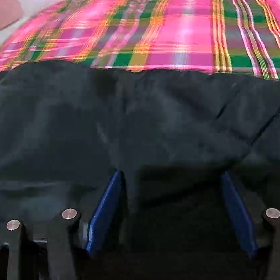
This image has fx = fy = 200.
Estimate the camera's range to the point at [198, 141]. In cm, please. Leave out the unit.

13.5

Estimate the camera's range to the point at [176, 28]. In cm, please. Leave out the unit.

37.1

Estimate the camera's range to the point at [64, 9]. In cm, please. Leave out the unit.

58.4

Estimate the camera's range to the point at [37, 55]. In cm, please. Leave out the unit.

44.0

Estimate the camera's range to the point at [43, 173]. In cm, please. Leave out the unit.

13.9

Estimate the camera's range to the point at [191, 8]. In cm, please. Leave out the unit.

40.6

